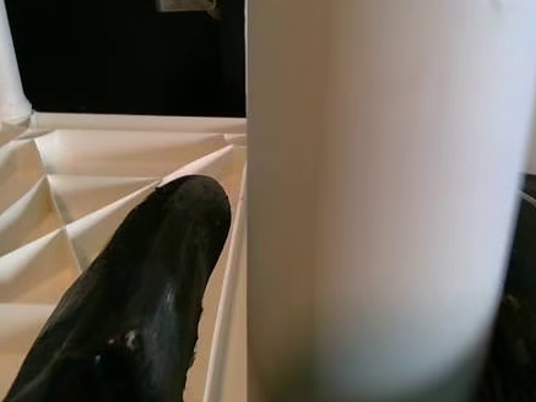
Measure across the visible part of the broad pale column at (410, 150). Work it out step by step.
Actual size ≈ 3.5 cm
Edges: (250, 150), (525, 150)
Apparent size = 525 - 250 = 275 px
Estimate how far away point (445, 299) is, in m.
0.059
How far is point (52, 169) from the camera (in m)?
0.471
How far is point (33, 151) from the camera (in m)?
0.477
